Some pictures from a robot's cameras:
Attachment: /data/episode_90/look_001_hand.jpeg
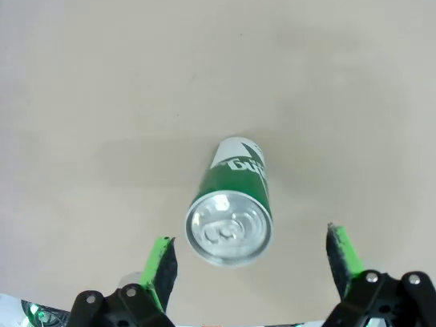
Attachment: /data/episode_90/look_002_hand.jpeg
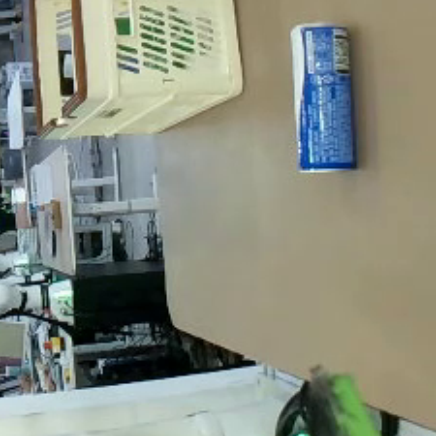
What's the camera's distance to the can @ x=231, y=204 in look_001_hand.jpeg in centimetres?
About 16.0 centimetres.

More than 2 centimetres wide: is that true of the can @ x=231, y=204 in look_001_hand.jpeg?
Yes.

